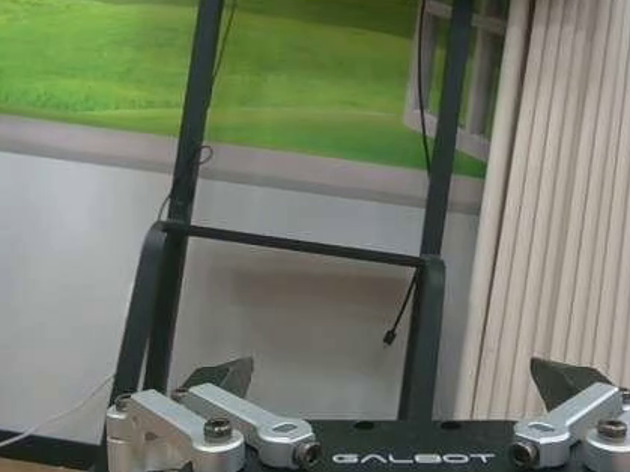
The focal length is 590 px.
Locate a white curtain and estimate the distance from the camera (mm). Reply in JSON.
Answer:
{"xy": [576, 140], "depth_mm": 1151}

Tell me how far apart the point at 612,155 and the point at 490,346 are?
0.458m

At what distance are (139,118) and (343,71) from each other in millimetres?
475

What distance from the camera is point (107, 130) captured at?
54.22 inches

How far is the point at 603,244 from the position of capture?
1140 millimetres

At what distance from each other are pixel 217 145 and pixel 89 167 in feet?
0.976

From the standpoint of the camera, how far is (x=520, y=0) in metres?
1.163

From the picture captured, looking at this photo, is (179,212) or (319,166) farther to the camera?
(319,166)

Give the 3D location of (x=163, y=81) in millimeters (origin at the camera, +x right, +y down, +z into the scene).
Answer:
(-342, -350, 1365)

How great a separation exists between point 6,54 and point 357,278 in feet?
3.128

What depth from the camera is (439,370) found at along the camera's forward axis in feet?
4.247

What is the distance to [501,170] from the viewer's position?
1.171 m

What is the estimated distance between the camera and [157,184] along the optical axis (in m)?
1.365

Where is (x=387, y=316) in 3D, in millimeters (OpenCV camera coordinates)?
(163, 180, 1309)

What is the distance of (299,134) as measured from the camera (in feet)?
4.367

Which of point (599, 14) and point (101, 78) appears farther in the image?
point (101, 78)

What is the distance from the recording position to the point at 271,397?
1.333m

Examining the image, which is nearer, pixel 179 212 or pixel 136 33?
pixel 179 212
